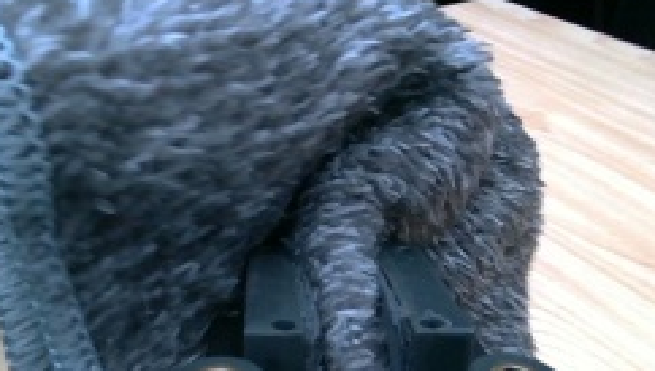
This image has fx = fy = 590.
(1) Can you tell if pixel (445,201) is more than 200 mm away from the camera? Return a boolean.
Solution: False
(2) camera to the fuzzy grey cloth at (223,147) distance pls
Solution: Somewhere near 83 mm.
